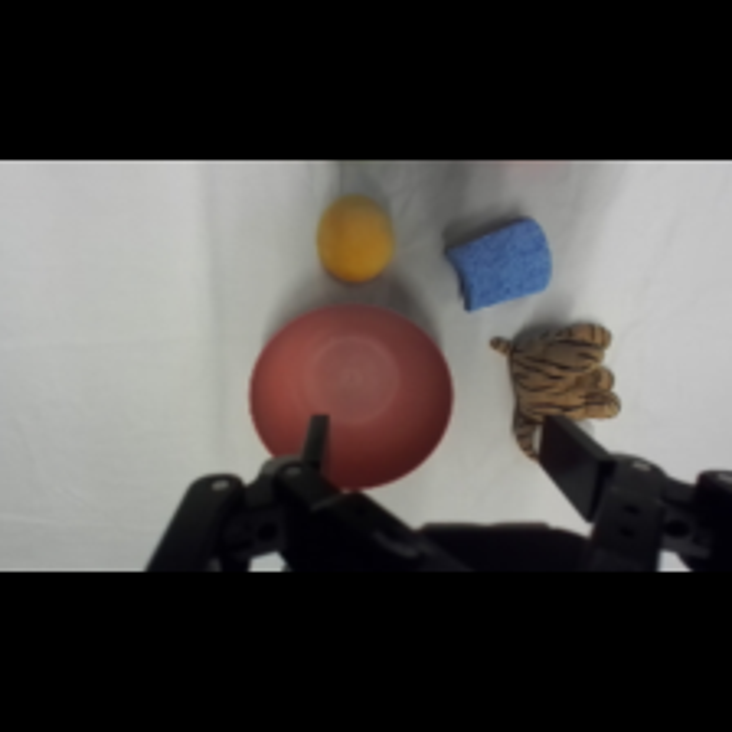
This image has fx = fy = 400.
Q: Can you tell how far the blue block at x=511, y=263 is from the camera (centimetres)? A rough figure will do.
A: 32 centimetres
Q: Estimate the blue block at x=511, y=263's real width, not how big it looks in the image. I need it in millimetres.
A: 71 millimetres
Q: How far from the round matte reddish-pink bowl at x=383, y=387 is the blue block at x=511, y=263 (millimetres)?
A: 163 millimetres
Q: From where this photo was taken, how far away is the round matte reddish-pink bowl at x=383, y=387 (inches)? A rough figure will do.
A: 16 inches
